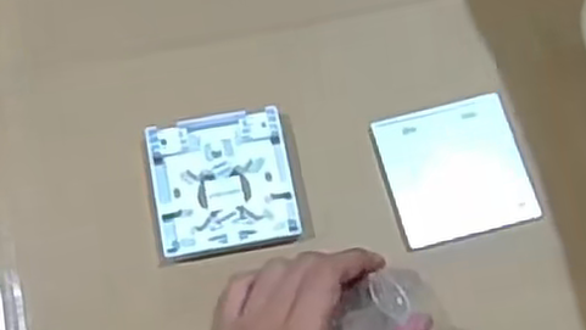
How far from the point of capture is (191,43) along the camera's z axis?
0.62m

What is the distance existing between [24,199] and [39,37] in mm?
114

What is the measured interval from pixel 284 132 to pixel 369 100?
8.2 centimetres

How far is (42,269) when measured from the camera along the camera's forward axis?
0.53m

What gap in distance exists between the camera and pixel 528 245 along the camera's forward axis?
54.8 centimetres

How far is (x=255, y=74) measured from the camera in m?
0.62

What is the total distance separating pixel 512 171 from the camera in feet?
1.84

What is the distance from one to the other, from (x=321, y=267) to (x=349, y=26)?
0.712ft

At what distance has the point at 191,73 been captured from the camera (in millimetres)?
613

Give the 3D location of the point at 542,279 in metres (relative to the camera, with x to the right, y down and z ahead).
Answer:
(0.155, 0.071, 0.544)

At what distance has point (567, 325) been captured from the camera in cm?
53.6

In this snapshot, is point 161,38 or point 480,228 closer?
point 480,228

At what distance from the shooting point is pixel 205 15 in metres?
0.62

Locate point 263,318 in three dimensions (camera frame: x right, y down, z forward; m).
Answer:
(-0.016, 0.086, 0.480)

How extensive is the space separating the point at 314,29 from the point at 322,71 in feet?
0.11

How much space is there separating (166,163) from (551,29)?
273mm

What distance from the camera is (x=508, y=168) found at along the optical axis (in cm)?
56.3

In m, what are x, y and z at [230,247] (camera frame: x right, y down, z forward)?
(-0.039, 0.052, 0.537)

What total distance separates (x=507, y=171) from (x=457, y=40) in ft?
0.33

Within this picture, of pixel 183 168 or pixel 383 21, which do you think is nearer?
pixel 183 168

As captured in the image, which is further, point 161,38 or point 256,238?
point 161,38
